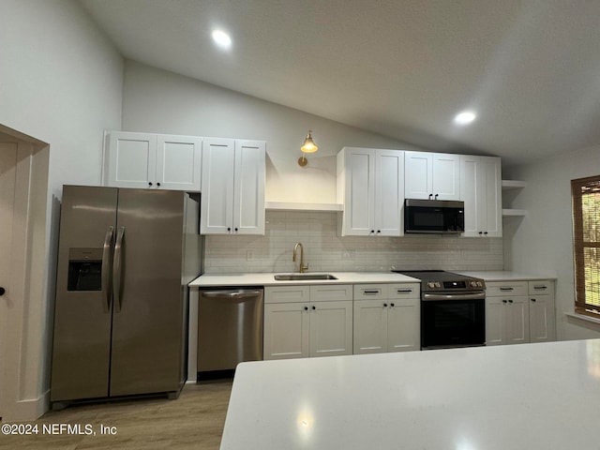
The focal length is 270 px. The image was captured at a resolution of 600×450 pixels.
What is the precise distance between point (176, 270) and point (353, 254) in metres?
2.08

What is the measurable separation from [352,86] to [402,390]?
8.52 ft

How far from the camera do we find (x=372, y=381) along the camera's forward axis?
33.6 inches

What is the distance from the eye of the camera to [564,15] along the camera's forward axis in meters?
1.62

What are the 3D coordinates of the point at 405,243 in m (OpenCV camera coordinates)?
(1.39, 0.24, 3.55)

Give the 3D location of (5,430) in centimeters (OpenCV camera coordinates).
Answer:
(-206, 144, 188)

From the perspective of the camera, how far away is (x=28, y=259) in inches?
79.6

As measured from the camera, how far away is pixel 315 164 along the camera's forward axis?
342 cm

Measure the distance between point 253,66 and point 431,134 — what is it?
2186 mm

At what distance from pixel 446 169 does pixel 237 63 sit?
2652 mm

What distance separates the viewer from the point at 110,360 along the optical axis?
2166mm

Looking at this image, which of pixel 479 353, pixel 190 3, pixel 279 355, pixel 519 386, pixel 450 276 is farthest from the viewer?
pixel 450 276

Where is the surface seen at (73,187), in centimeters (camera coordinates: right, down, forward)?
(-181, -30, 215)

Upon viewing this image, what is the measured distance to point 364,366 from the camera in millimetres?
955

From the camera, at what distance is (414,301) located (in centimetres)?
281

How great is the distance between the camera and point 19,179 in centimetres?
202

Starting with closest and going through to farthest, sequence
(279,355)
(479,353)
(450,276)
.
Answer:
(479,353), (279,355), (450,276)

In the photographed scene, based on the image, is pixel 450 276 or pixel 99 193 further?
pixel 450 276

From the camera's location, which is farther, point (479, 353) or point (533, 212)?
point (533, 212)

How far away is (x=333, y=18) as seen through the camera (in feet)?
6.20

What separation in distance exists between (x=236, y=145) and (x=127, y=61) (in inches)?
67.3

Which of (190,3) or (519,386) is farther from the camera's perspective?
(190,3)

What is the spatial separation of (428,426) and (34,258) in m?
2.71
